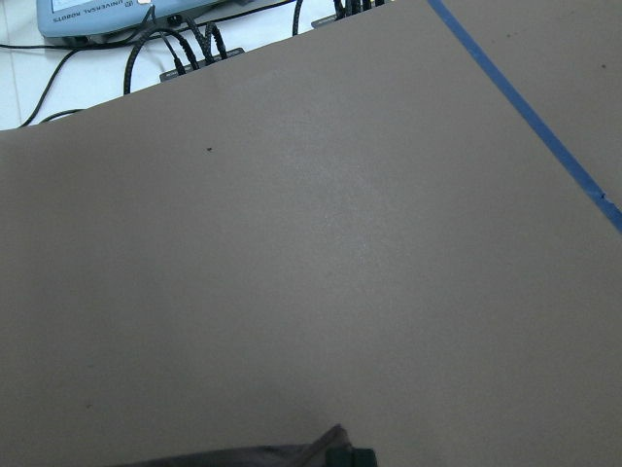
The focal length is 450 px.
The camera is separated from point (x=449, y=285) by 263 millimetres.
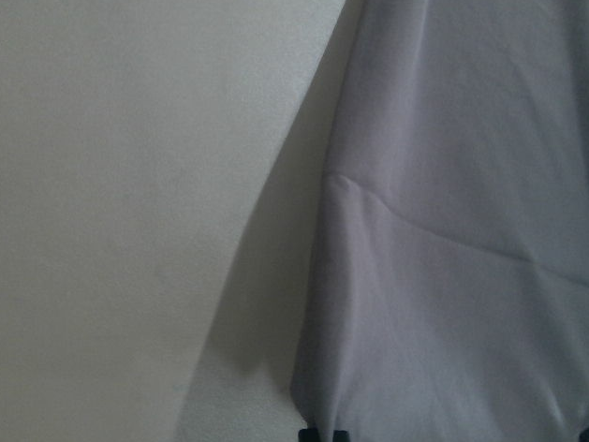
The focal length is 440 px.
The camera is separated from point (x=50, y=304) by 155 millimetres.
